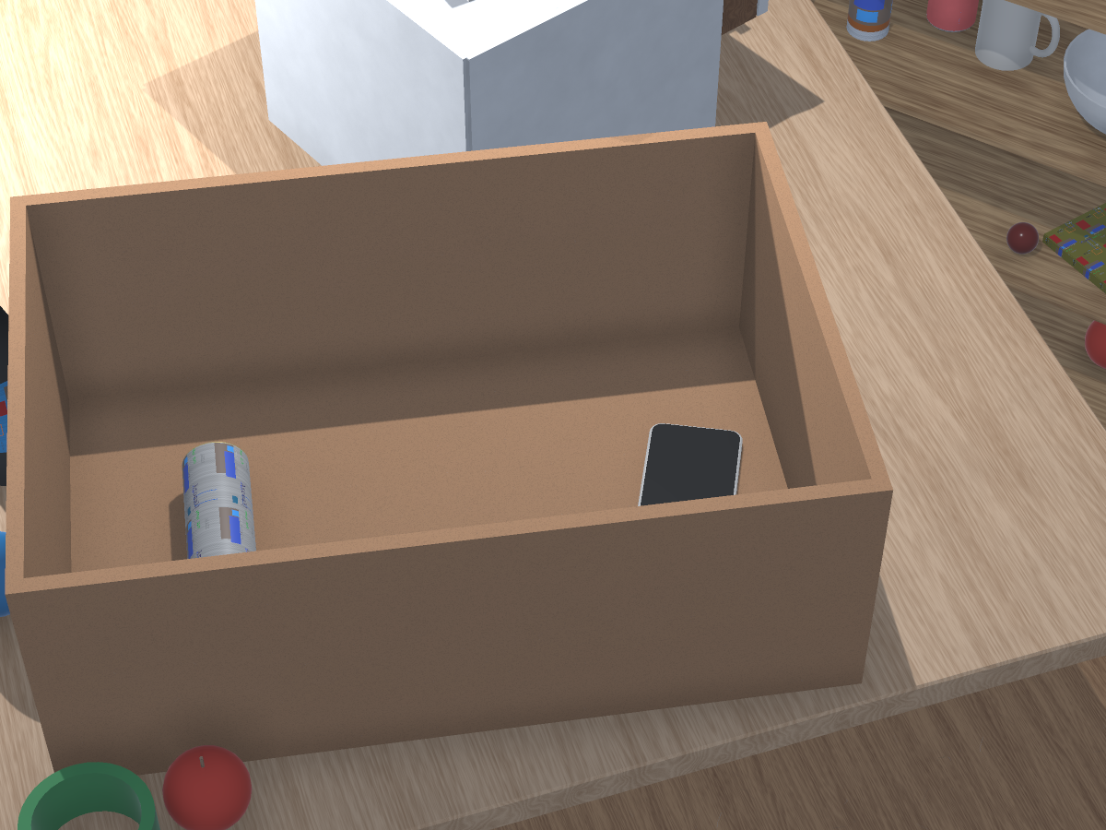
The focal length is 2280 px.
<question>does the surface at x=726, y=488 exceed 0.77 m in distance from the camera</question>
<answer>yes</answer>
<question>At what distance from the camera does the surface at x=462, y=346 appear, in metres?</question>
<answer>1.94 m</answer>
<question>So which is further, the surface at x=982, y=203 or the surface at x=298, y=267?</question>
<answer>the surface at x=982, y=203</answer>
